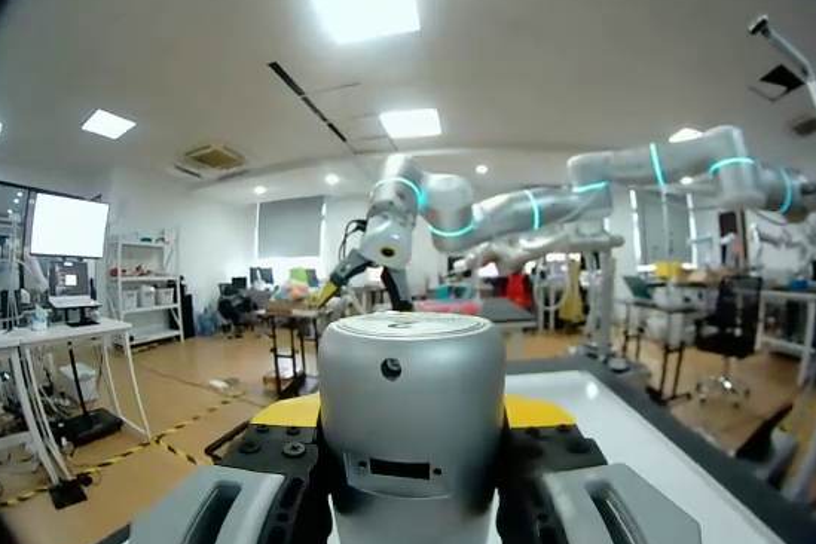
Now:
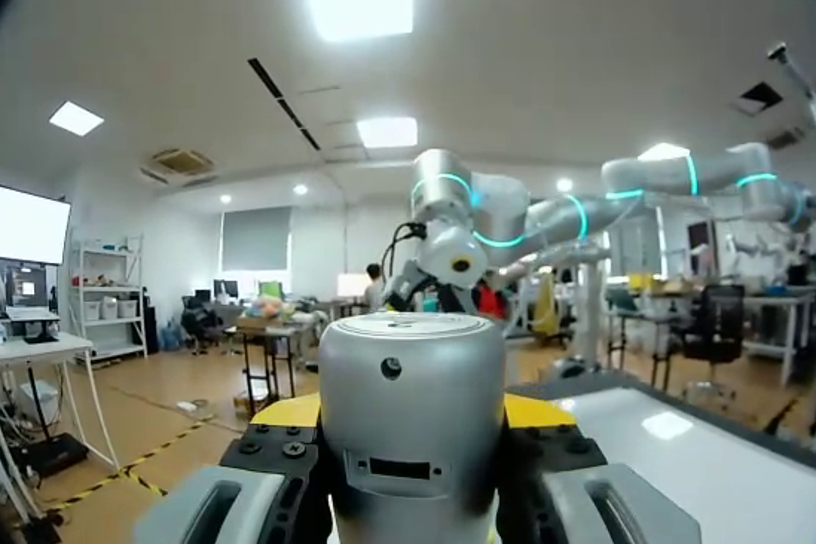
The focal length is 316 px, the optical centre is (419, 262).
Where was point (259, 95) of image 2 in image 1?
[282, 95]
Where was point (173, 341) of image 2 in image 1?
[209, 326]
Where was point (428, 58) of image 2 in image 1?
[440, 53]
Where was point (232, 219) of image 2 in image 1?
[267, 209]
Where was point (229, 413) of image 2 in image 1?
[258, 391]
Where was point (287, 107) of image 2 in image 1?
[311, 104]
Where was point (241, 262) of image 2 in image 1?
[276, 249]
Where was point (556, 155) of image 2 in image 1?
[580, 141]
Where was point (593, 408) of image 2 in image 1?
[538, 386]
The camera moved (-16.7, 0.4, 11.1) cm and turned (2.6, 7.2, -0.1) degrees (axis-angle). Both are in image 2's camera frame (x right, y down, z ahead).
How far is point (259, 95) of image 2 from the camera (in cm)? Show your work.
Match in image 1: (282, 95)
Lens distortion: too large to triangulate
Depth ≈ 217.9 cm
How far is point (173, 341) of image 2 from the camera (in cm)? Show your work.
Match in image 1: (209, 326)
Lens distortion: too large to triangulate
Depth ≈ 371.0 cm
